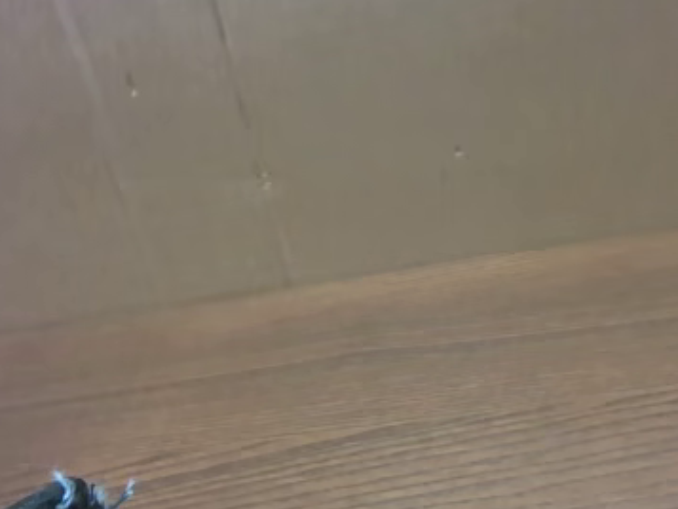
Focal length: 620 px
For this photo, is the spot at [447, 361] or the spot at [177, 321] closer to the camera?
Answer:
the spot at [447, 361]
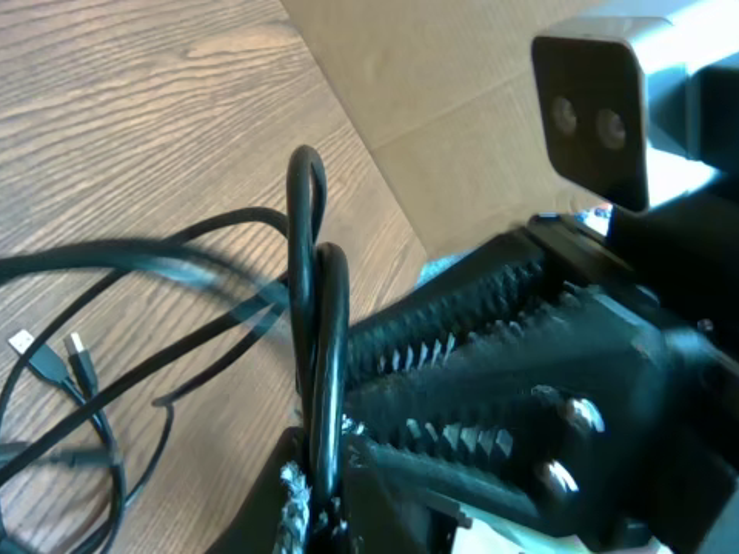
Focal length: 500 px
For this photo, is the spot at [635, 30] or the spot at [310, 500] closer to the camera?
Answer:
the spot at [310, 500]
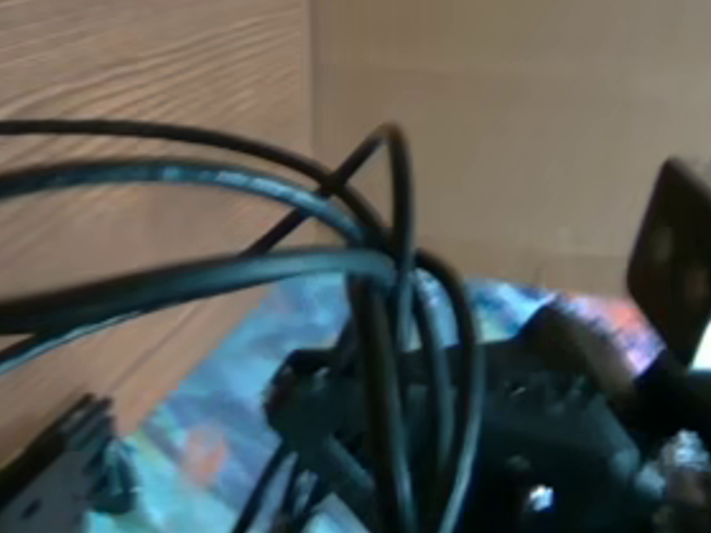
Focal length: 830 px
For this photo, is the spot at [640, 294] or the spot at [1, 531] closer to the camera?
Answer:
the spot at [640, 294]
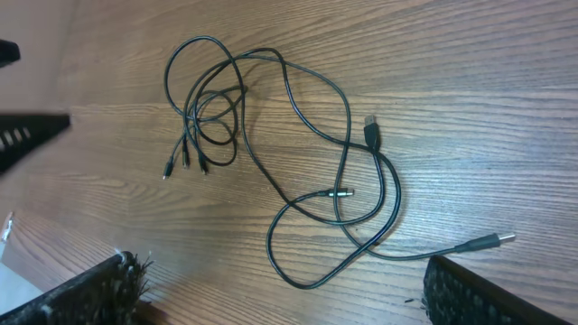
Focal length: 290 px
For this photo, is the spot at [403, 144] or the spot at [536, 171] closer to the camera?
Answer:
the spot at [536, 171]
